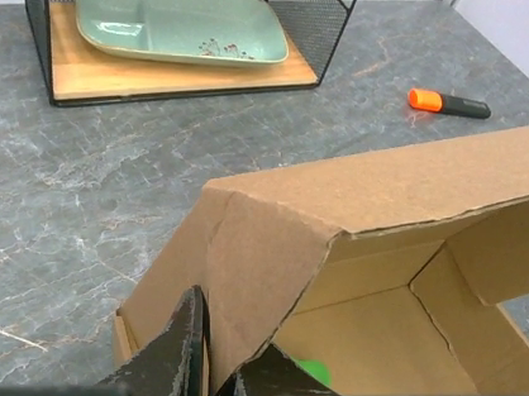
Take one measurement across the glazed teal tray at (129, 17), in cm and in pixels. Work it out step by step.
True size: about 21.9 cm
Edge pixels: (77, 12), (284, 35)
Size in pixels = sqrt((284 - 77)^2 + (35 - 12)^2) = 208 px
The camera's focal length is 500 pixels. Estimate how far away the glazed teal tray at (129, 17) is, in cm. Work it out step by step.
Depth = focal length * true size / size in pixels = 500 * 21.9 / 208 = 52.6 cm
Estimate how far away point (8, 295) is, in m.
0.343
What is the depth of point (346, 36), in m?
0.655
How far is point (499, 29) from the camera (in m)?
0.761
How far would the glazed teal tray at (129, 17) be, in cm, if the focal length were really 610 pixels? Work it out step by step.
Depth = focal length * true size / size in pixels = 610 * 21.9 / 208 = 64.2 cm
